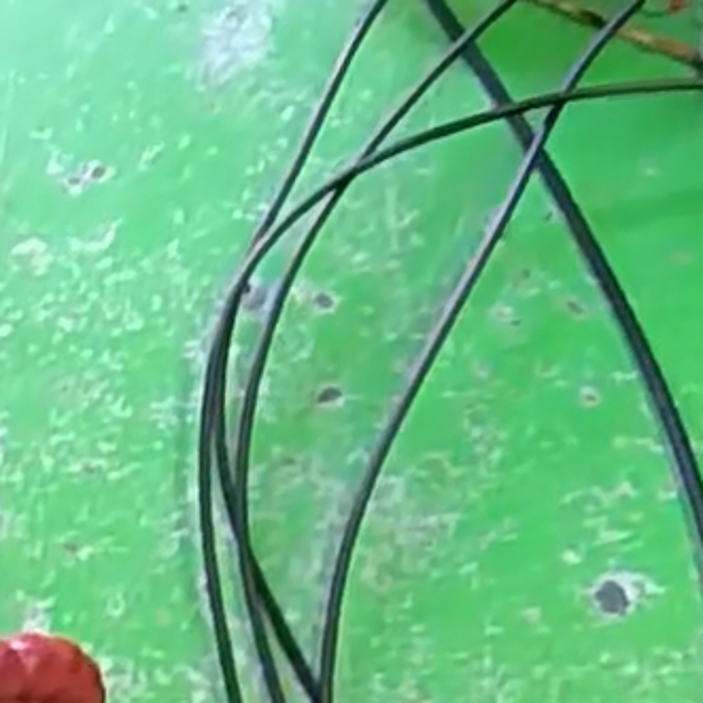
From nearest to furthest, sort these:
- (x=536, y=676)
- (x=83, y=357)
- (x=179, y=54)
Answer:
(x=536, y=676), (x=83, y=357), (x=179, y=54)

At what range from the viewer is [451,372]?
23.6 cm

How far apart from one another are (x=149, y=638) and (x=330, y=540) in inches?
1.21

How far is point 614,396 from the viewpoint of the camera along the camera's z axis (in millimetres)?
235

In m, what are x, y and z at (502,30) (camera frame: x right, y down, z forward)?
(0.028, -0.059, 0.267)

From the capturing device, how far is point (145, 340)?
244mm

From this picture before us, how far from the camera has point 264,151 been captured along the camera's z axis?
26.3cm

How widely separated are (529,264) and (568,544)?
0.050 m

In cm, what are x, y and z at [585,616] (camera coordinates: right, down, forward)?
(3.4, 3.9, 21.8)

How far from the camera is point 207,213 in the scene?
255 mm

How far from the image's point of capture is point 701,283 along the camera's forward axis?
0.246 m

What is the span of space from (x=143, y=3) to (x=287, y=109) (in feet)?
0.131

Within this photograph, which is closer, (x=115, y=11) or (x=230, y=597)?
(x=230, y=597)

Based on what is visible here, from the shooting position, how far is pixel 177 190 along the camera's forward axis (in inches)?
10.20

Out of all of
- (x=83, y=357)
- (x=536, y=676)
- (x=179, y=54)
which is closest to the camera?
(x=536, y=676)

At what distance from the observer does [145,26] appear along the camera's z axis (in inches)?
10.95

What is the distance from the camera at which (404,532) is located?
0.739 ft

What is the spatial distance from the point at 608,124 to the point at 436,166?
0.100ft

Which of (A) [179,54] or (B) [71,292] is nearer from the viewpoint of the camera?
(B) [71,292]

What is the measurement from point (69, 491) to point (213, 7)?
0.339ft

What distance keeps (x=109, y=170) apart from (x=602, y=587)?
0.113 meters

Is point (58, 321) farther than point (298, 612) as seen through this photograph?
Yes

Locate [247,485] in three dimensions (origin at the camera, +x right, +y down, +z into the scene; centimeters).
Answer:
(-1.6, 2.1, 22.9)
